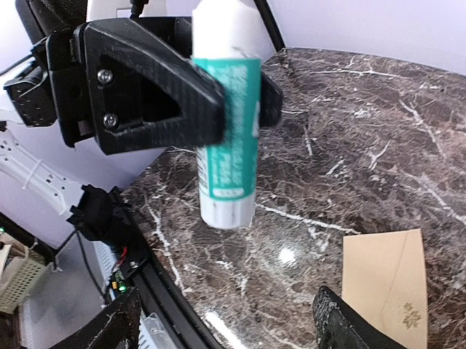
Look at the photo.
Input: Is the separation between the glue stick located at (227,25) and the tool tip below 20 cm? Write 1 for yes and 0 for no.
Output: 1
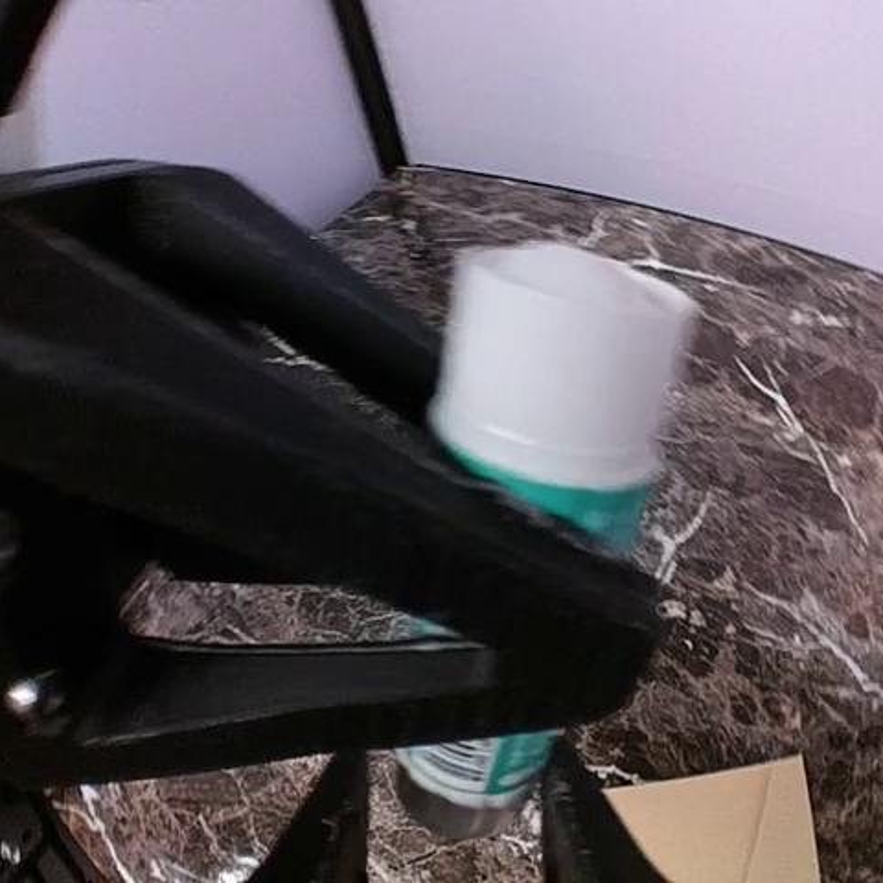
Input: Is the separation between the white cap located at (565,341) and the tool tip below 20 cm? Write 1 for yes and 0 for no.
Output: 1
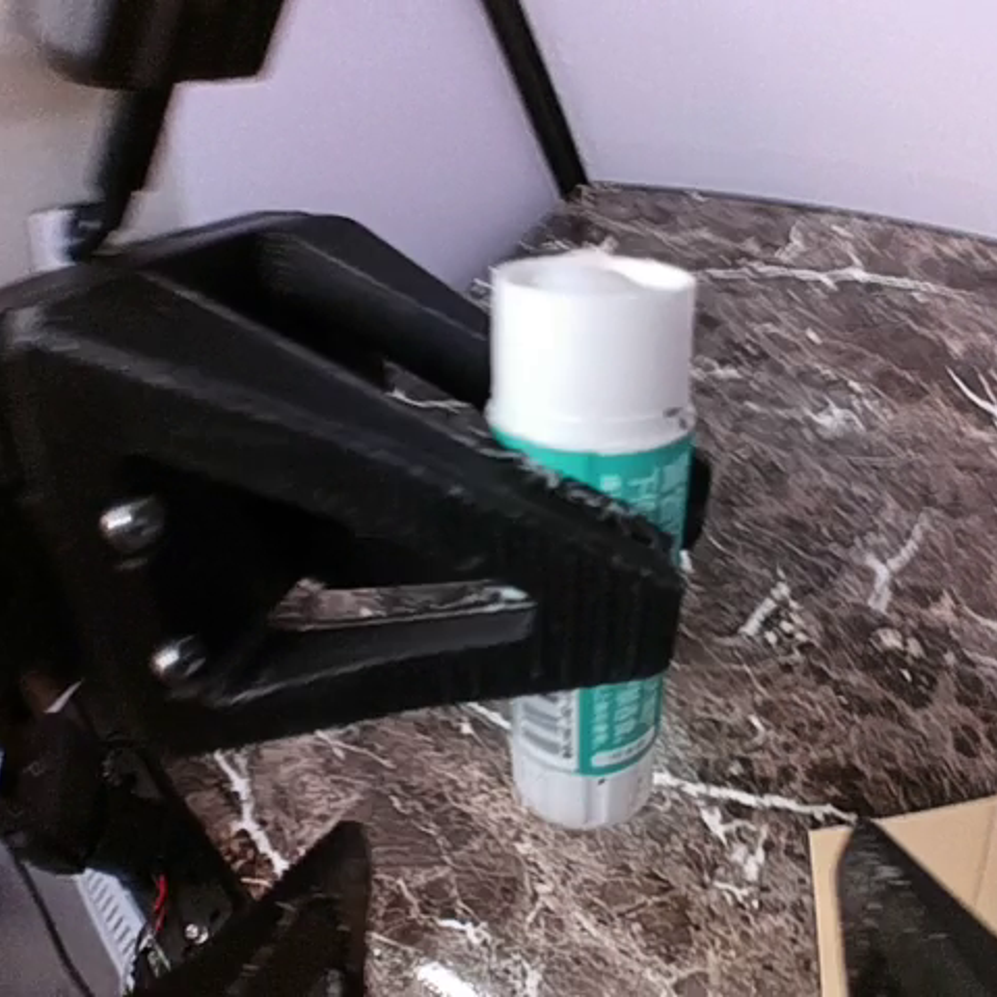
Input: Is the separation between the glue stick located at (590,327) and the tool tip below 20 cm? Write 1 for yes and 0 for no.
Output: 1
